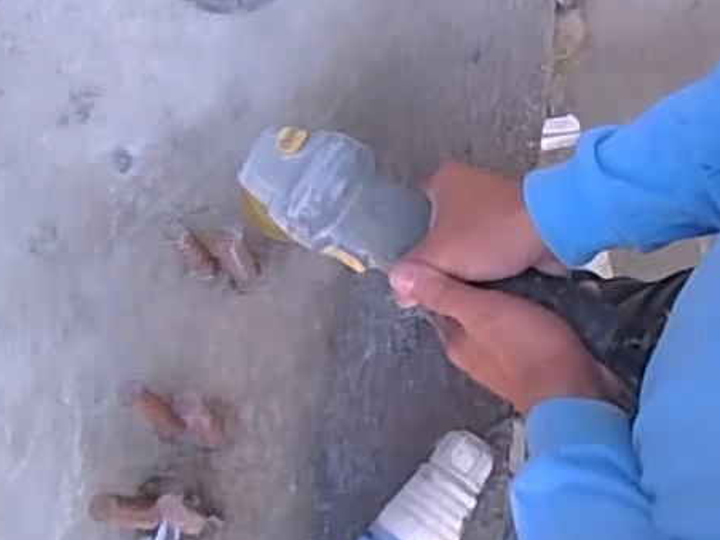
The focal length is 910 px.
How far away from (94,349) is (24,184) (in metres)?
0.14

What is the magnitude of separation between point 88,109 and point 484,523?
1.360ft

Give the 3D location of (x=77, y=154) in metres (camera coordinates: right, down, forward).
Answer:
(-0.210, -0.088, 0.687)

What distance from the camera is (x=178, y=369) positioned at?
63.7cm

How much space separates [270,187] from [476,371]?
176mm

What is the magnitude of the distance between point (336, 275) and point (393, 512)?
165mm

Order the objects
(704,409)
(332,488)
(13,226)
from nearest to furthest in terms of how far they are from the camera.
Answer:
(704,409) < (332,488) < (13,226)

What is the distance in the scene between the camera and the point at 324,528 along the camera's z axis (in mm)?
600

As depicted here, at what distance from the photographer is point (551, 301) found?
1.726 ft

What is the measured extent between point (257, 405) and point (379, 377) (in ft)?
0.27

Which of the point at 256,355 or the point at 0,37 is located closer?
the point at 256,355

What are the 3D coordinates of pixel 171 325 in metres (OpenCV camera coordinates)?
(-0.128, 0.036, 0.639)

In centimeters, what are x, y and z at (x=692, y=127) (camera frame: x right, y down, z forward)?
(17.1, -7.4, 45.2)

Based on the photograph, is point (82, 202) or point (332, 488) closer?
point (332, 488)

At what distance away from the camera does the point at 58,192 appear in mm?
678

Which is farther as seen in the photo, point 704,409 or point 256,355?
point 256,355

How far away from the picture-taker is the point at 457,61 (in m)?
0.69

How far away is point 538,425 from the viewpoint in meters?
0.45

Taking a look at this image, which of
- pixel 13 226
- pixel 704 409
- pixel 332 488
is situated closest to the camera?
pixel 704 409

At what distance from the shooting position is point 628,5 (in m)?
1.51

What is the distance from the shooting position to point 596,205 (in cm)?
47.7

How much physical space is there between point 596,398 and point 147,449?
304 millimetres

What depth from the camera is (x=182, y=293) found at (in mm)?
648
